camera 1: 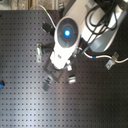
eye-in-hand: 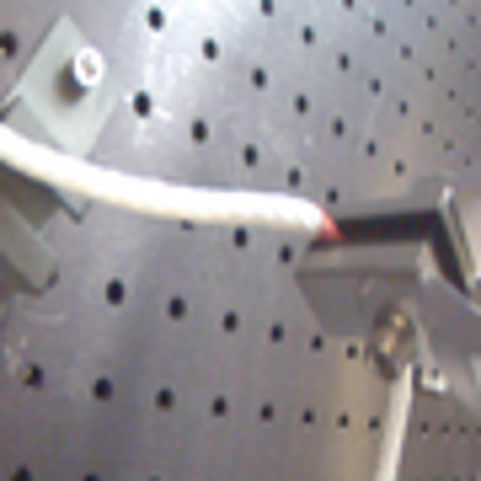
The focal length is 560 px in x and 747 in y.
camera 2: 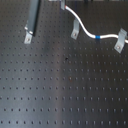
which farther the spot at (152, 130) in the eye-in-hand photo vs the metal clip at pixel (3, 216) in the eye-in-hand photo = spot at (152, 130) in the eye-in-hand photo
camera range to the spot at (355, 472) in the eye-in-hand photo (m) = 0.262
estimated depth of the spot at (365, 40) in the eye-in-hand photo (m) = 0.268
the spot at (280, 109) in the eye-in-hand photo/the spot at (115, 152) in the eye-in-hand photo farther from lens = spot at (280, 109) in the eye-in-hand photo
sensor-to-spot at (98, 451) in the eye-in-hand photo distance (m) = 0.177
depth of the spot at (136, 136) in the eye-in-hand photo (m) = 0.187
